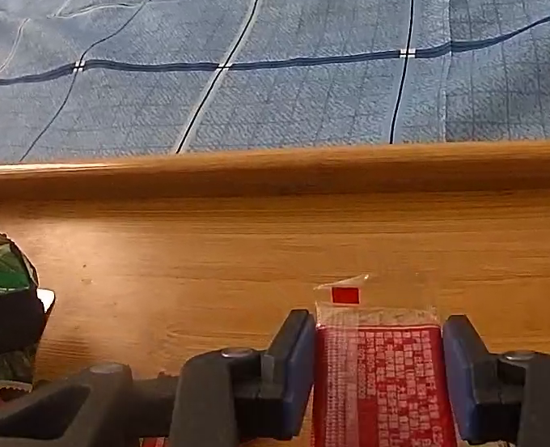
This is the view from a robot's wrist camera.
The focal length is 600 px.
Which is further off, the spot at pixel 130,301 or the spot at pixel 86,444? The spot at pixel 130,301, it's more distant.
Which is nearer in depth, the spot at pixel 147,115 or the spot at pixel 479,103? The spot at pixel 479,103 is the nearer one.
The spot at pixel 160,220 nearer to the lens than the spot at pixel 547,224? nope
Could you work out the distance between the spot at pixel 471,89 and the spot at pixel 86,444? Around 24.9 centimeters, point to point.
